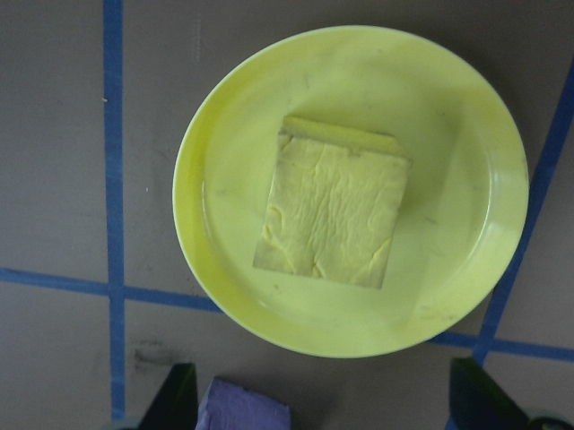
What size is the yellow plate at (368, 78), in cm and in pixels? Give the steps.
Real size: about 18.5 cm
Opposite edges: (173, 191), (526, 191)
Apparent size = 526 - 173 = 353 px
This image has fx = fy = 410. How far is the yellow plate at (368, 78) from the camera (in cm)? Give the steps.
Depth = focal length * real size / apparent size = 410 * 18.5 / 353 = 21.5 cm
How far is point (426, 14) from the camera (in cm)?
20.2
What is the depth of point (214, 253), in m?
0.245
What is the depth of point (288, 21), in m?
0.206
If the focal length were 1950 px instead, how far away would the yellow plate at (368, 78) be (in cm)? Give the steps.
Depth = focal length * real size / apparent size = 1950 * 18.5 / 353 = 102.2 cm
